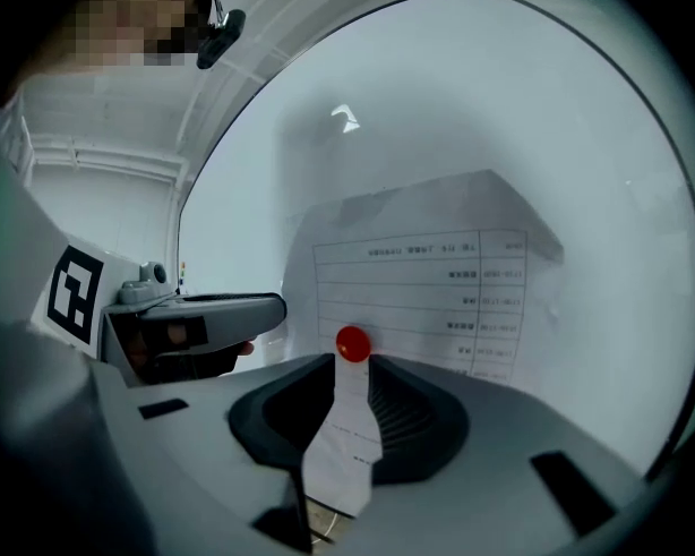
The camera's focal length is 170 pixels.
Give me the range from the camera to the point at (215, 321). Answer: 10.7 centimeters
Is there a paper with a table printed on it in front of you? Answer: Yes, there is.
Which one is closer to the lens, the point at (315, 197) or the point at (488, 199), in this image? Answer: the point at (488, 199)
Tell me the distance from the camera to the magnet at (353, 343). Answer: 13.7 centimeters
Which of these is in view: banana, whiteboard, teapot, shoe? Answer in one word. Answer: Whiteboard
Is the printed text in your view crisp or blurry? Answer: Rather blurry.
